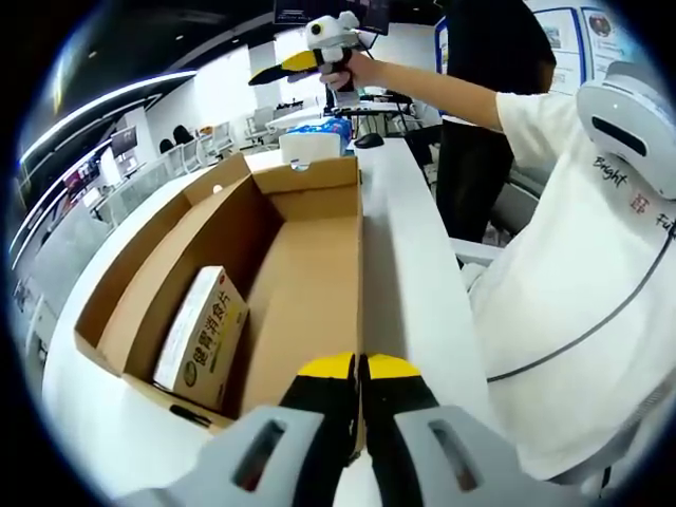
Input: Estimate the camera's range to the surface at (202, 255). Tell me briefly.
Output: From the viewpoint of this photo, the surface at (202, 255) is 18.2 cm away.
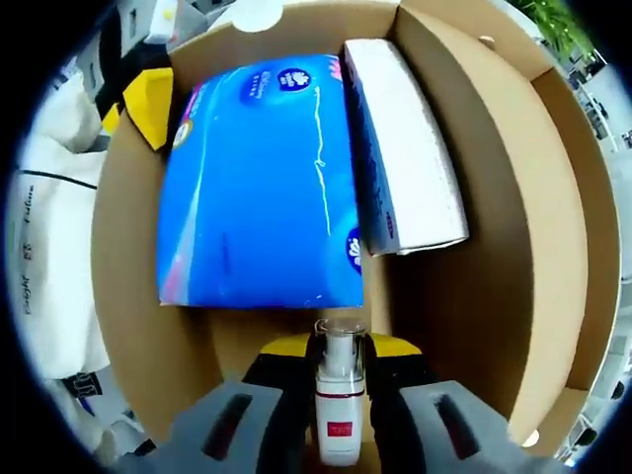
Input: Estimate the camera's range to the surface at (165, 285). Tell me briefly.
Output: From the viewpoint of this photo, the surface at (165, 285) is 7.0 cm away.
